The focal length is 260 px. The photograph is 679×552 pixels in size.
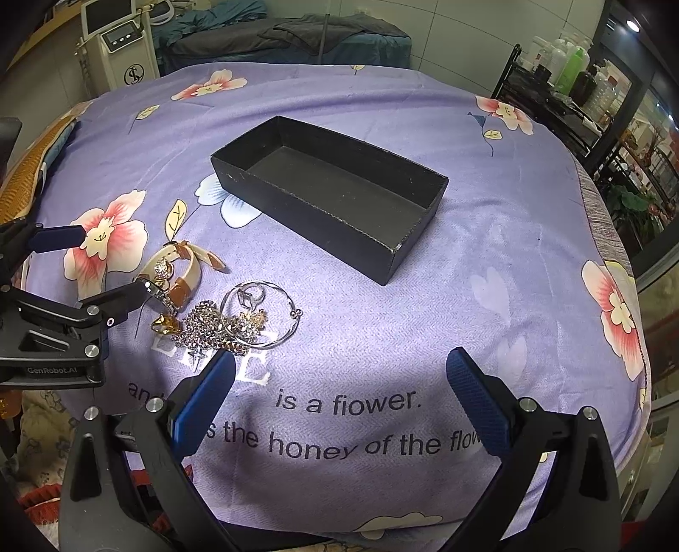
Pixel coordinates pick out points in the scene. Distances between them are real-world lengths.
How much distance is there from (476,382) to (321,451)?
0.091 metres

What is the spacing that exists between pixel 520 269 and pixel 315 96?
0.332 m

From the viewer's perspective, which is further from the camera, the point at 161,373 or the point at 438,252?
the point at 438,252

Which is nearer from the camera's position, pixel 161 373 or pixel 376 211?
pixel 161 373

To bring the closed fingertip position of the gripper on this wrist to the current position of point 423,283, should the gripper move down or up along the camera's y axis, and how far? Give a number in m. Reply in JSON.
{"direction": "up", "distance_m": 0.030}

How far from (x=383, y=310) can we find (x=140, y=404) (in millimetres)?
190

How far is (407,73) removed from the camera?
408 millimetres

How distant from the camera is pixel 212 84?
403 mm

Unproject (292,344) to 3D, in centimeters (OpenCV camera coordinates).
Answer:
(-3.0, 4.5, 16.3)

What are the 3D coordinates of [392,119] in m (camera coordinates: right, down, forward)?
(0.074, -0.212, 0.309)

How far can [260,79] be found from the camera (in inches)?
15.64

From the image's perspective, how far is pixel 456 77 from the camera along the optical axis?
947mm

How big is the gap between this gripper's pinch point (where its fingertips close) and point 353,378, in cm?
3.5

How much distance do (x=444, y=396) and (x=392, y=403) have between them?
0.032m

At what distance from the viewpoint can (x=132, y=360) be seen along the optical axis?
0.146 meters

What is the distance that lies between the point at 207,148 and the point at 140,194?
0.347ft

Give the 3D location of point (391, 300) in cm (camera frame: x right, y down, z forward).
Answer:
(3.7, 1.8, 17.9)

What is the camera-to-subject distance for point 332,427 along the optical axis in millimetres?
128

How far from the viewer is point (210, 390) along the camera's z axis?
82 millimetres

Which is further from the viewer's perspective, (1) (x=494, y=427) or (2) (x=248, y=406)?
(2) (x=248, y=406)

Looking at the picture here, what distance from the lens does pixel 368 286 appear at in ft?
0.606

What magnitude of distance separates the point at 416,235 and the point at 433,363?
9.3 cm

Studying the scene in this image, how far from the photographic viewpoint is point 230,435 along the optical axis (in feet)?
0.401

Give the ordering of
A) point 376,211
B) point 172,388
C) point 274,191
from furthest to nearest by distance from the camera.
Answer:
1. point 376,211
2. point 274,191
3. point 172,388

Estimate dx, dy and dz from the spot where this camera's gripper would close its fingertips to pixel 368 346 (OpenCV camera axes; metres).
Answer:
(0.018, 0.009, 0.032)

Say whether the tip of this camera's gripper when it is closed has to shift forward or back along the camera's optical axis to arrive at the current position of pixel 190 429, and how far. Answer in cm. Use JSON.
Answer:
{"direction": "back", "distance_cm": 6.7}

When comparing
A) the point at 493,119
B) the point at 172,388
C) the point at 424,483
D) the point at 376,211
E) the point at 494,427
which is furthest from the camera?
the point at 493,119
